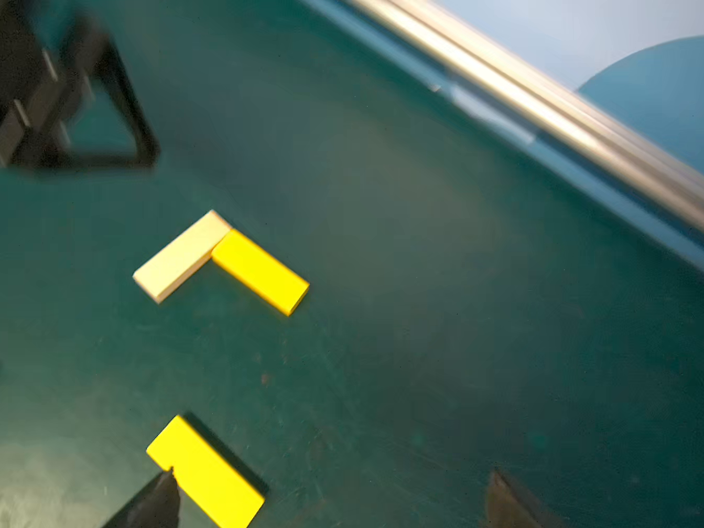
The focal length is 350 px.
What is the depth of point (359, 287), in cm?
36.2
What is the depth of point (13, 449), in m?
0.262
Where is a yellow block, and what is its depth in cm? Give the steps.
Position in the image: (213, 483)
Endpoints: (161, 432), (250, 521)
Apparent span = sqrt((250 - 161)^2 + (521 - 432)^2) = 126 px
Actual span ≈ 9.3 cm
Depth = focal length * actual span / apparent span = 350 * 9.3 / 126 = 25.8 cm
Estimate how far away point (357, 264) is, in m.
0.371
